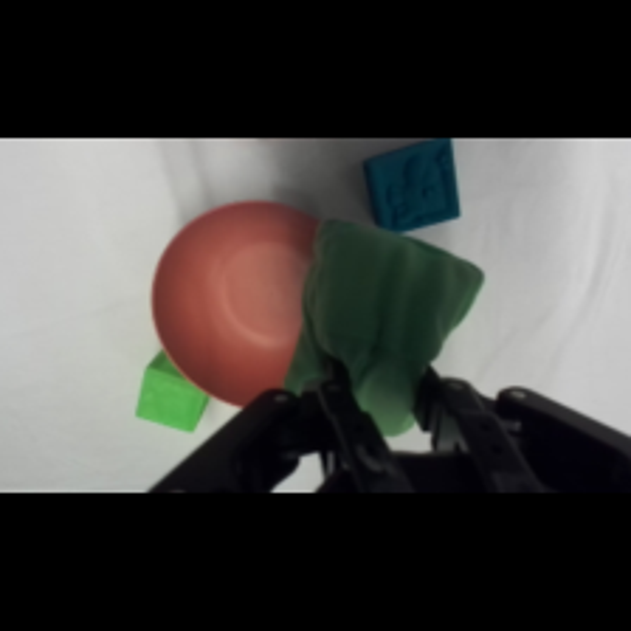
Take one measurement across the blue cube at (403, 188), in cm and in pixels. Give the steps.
Real size ≈ 5.8 cm
Endpoints: (373, 195), (456, 178)
Apparent size = √((456 − 373)² + (195 − 178)²) = 85 px
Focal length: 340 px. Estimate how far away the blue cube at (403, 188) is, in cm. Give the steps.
Distance from the camera = focal length × real size ÷ apparent size = 340 × 5.8 ÷ 85 = 23.2 cm
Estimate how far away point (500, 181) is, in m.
0.280
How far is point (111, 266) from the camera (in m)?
0.322
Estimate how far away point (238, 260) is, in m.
0.313
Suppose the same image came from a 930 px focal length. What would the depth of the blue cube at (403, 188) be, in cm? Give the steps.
Distance from the camera = focal length × real size ÷ apparent size = 930 × 5.8 ÷ 85 = 63.5 cm
